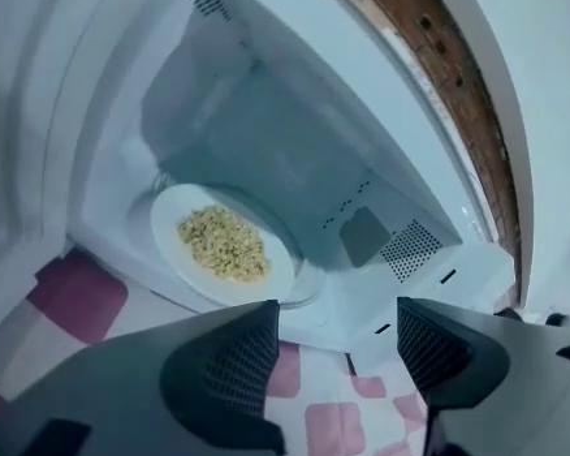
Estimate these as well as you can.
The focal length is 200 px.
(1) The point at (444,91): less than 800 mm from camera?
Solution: Yes
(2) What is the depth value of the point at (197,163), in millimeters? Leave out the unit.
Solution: 299
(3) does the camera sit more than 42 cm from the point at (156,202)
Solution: No
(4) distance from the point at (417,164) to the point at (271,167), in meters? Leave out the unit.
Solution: 0.279
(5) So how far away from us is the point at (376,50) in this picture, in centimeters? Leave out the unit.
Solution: 6.8
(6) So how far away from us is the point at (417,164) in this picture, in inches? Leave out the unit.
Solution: 4.0
